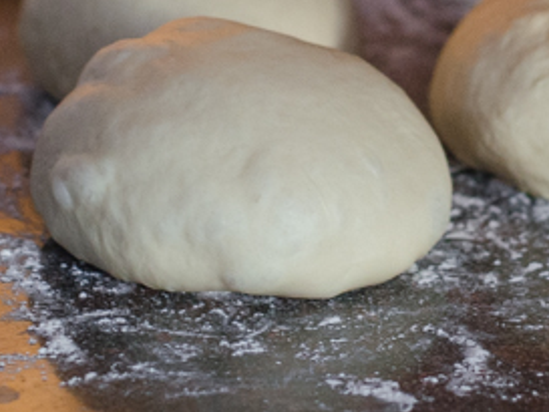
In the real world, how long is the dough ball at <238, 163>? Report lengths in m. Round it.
approximately 0.13 meters
